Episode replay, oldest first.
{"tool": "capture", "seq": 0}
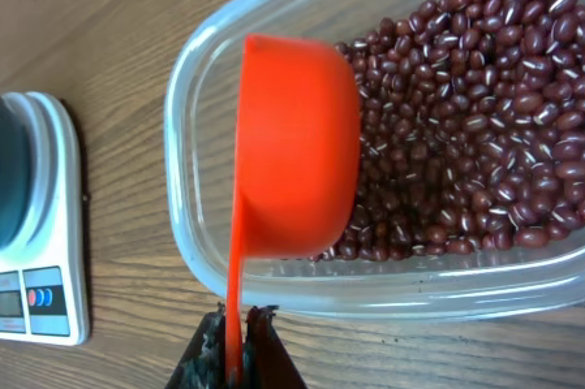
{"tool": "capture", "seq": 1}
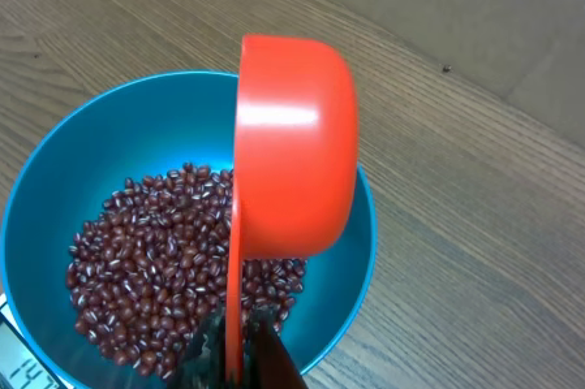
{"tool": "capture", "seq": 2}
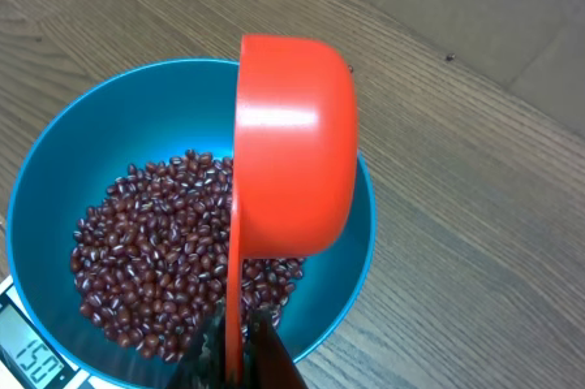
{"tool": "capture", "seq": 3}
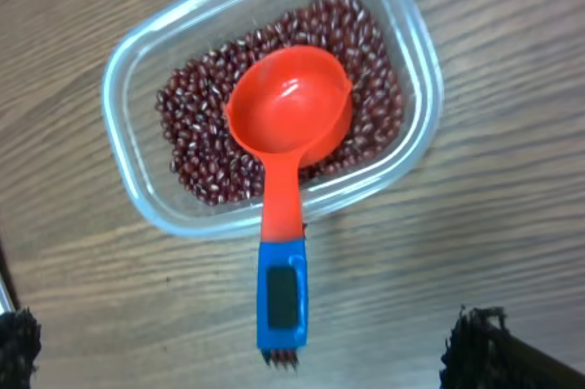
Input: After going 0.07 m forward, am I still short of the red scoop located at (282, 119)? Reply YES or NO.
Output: YES
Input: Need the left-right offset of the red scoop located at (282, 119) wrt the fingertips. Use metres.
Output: right 0.019
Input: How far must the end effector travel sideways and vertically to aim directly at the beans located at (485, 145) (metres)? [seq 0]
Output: right 0.085; up 0.020
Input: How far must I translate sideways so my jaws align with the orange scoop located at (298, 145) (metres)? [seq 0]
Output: right 0.011
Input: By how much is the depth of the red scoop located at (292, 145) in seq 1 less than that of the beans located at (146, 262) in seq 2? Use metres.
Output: 0.126
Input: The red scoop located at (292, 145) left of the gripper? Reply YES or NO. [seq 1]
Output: NO
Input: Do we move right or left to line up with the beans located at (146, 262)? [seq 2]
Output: left
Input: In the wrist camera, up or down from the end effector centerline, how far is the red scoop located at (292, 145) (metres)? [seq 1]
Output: up 0.039
